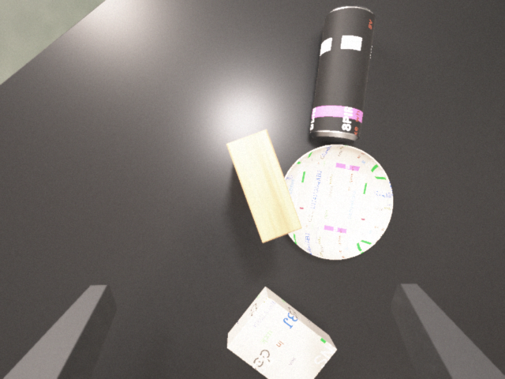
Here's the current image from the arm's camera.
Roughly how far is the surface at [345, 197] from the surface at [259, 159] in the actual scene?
Approximately 22.0 centimeters.
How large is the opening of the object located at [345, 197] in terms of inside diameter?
Approximately 12.4 centimeters.
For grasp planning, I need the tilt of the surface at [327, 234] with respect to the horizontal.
Approximately 0°.
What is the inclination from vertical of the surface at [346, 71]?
Approximately 81°.
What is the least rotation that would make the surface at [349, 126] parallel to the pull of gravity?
Approximately 75°.
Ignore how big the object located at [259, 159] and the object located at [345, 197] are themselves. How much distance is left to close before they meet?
Approximately 0.7 centimeters.
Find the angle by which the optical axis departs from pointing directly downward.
Approximately 3°.
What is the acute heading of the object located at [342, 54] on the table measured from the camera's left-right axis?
Approximately 83°.
